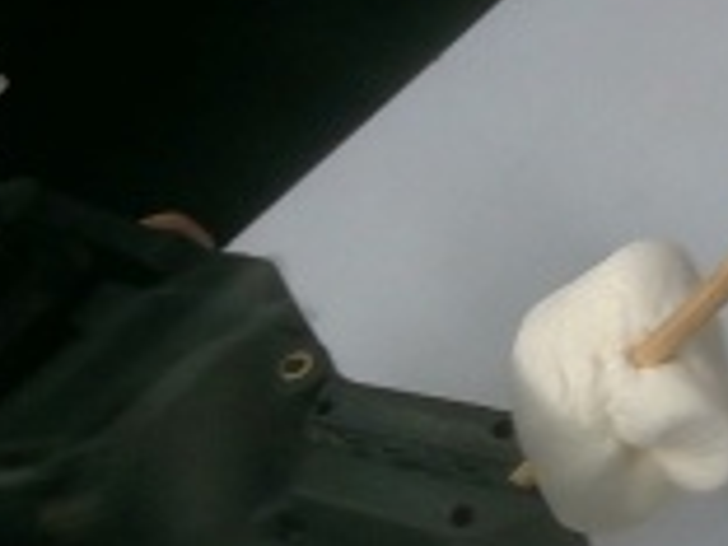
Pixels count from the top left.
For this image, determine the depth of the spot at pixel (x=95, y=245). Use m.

I'd estimate 0.184 m.

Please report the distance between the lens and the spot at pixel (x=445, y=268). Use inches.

Looks like 14.5 in.

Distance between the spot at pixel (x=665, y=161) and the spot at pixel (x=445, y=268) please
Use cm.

8.9 cm

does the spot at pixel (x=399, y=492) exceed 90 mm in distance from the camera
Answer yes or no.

yes

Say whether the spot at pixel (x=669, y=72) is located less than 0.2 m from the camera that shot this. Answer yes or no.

no

